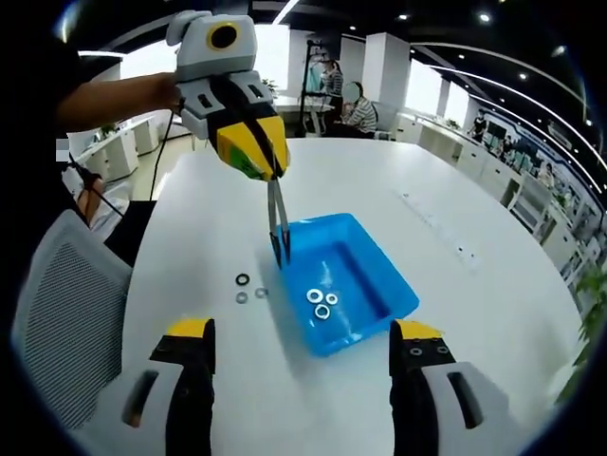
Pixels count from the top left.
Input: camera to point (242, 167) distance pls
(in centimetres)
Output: Point (242, 167) sits about 12.7 cm away.
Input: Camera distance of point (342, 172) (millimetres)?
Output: It's about 525 mm away.
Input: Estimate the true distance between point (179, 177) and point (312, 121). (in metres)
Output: I'd say 2.068 m.
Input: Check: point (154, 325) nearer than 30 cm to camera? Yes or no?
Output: Yes.
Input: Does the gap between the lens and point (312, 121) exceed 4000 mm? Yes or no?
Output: No.
